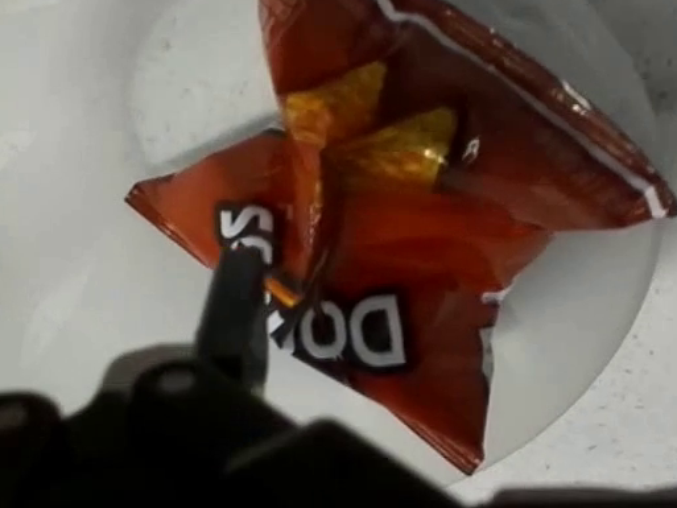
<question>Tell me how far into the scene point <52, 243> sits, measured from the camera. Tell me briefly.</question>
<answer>Seen from the camera, point <52, 243> lies at a depth of 31.3 centimeters.</answer>
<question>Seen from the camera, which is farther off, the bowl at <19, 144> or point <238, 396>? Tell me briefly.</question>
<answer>Comparing point <238, 396> and the bowl at <19, 144>, the more distant object is the bowl at <19, 144>.</answer>
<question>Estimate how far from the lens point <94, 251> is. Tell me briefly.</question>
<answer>The camera is separated from point <94, 251> by 33.1 centimeters.</answer>
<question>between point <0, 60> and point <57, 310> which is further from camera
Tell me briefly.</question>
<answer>Between point <0, 60> and point <57, 310>, the more distant from the lens is point <57, 310>.</answer>
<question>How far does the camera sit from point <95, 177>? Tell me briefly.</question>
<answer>From the viewpoint of this photo, point <95, 177> is 33.4 centimeters away.</answer>
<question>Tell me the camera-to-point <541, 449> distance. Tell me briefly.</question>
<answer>Relative to the camera, point <541, 449> sits at a depth of 43.1 centimeters.</answer>
